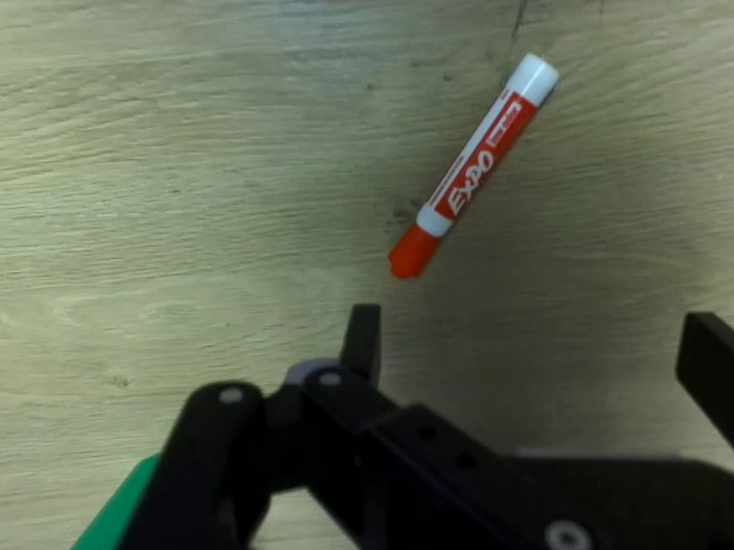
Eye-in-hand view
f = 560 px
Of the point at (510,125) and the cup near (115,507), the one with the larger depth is the cup near (115,507).
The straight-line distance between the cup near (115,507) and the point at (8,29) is 232 millimeters.
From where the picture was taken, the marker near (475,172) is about 262 millimeters away.
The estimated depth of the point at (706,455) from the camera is 325 millimeters.
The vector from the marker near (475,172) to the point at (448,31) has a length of 63 millimeters.
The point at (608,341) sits 298 millimeters from the camera.
